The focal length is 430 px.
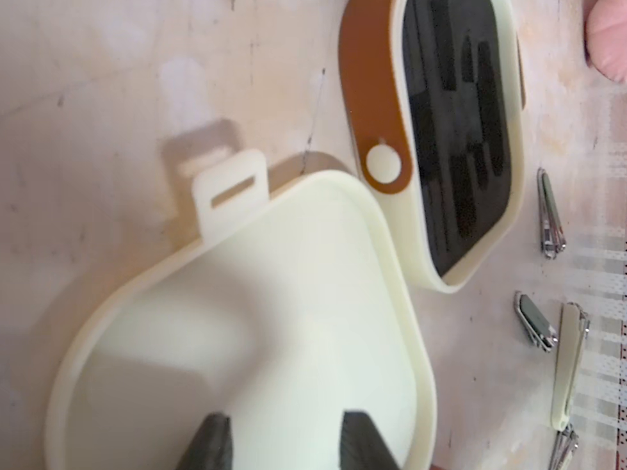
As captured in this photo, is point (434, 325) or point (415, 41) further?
point (434, 325)

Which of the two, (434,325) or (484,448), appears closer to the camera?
(434,325)

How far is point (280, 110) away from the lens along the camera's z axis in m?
0.113

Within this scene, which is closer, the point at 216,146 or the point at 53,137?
the point at 53,137

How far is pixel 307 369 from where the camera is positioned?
0.124 metres

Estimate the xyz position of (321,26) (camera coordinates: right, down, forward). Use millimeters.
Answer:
(2, -57, 122)

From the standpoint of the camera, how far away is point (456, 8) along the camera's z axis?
162 millimetres

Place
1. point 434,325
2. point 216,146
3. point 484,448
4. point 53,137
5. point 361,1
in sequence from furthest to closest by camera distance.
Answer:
1. point 484,448
2. point 434,325
3. point 361,1
4. point 216,146
5. point 53,137

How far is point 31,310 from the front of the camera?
0.073 metres

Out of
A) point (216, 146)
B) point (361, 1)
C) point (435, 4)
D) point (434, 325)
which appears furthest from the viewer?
point (434, 325)

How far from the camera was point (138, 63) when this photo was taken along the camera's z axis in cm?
8.2

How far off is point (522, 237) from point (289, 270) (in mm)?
205

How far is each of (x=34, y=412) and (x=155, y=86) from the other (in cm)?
6.1

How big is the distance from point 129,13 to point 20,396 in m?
0.069

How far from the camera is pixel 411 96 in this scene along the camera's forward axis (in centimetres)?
14.0

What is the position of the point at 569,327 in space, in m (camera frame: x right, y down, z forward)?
(0.191, 0.063, 0.349)

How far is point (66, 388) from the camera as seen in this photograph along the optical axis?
79 millimetres

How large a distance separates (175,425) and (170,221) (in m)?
0.041

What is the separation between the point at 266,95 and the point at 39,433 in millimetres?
82

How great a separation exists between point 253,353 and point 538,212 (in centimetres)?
25.0

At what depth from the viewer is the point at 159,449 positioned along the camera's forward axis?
93 mm

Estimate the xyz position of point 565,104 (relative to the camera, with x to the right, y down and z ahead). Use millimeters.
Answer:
(190, -94, 335)

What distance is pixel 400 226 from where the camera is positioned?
13.9 centimetres
